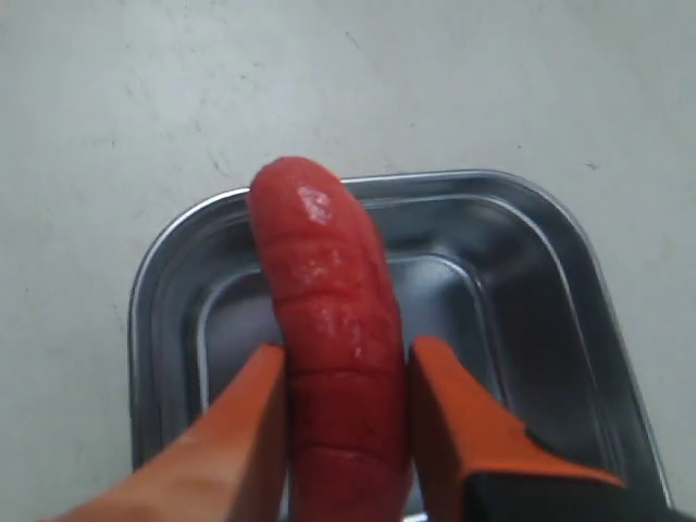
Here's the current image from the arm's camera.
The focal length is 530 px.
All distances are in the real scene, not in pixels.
A straight line from point 425,280 to point 29,431 would be 6.4 inches long.
In the comparison between point 425,280 and point 326,227, the closer to the camera is point 326,227.
Seen from the camera, point 204,61 lies at a depth of 10.1 inches.
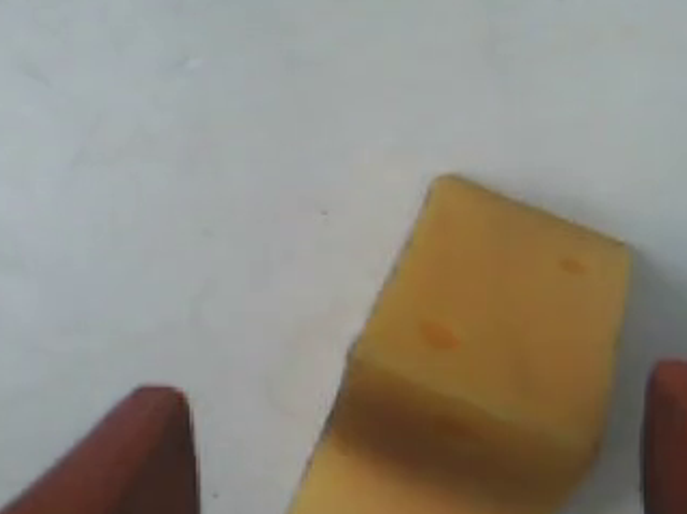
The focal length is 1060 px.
A straight line from point 257,1 to point 384,512 would be 3.3 inches long.
Seen from the camera, point 513,284 lies at a depth of 5.9 inches.
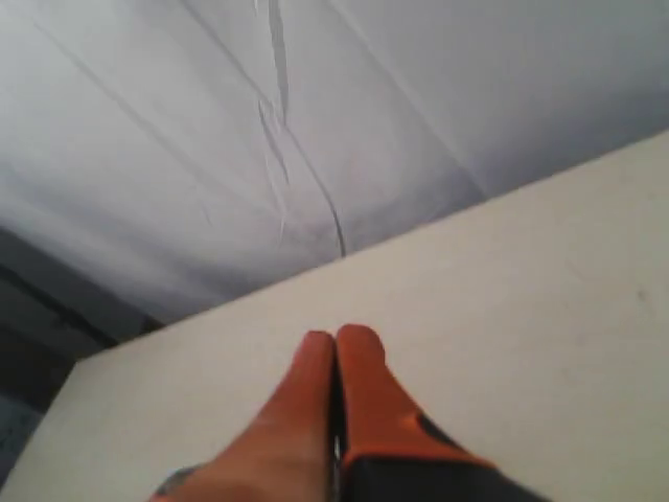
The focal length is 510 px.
A straight line from point 37,349 to point 264,58 would be 34.4 inches long.
Seen from the camera, point 187,88 lies at a depth of 24.6 inches.
